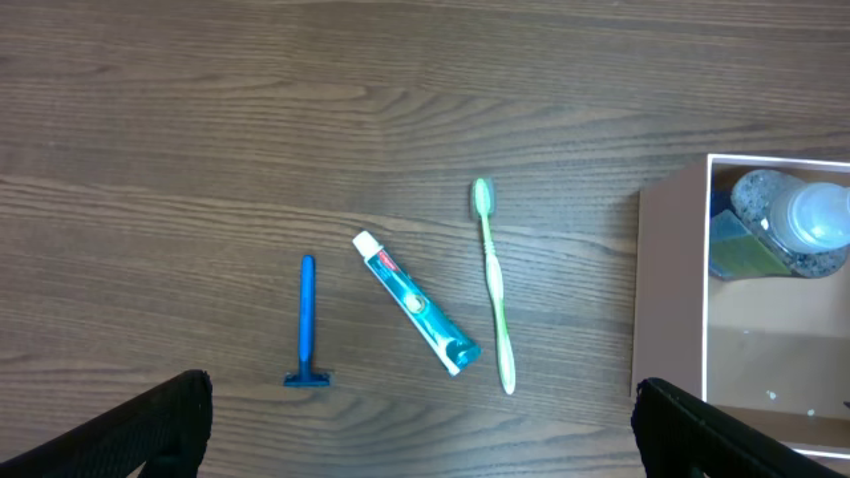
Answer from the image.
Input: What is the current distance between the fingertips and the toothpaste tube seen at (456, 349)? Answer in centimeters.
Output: ~28.2cm
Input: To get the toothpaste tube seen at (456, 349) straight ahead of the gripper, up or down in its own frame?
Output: down
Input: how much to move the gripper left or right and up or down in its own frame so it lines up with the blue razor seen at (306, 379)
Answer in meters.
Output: 0.103m left, then 0.197m down
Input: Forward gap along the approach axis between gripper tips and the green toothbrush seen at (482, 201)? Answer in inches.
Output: ~11.0in
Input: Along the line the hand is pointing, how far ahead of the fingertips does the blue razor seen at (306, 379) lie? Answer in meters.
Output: ~0.208m
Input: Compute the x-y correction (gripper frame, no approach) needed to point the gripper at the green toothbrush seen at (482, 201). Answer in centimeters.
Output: 4.9cm right, then 6.2cm down
